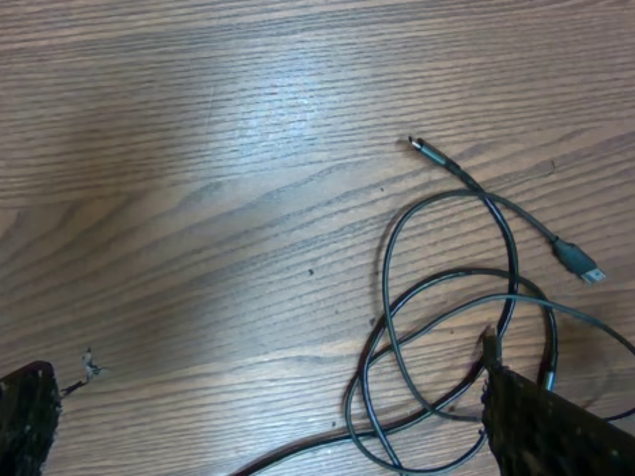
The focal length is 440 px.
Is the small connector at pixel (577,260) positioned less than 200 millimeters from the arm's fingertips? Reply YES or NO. NO
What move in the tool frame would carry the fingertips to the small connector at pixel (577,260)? right: 215 millimeters, down: 85 millimeters and forward: 203 millimeters
